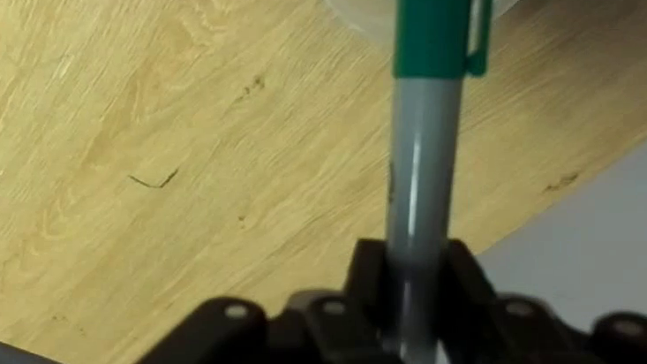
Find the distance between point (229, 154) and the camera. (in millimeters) 502
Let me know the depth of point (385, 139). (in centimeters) 50
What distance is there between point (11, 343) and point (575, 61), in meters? 0.59
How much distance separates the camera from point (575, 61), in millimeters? 468
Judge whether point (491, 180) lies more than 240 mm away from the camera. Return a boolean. true
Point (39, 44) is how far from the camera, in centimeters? 43
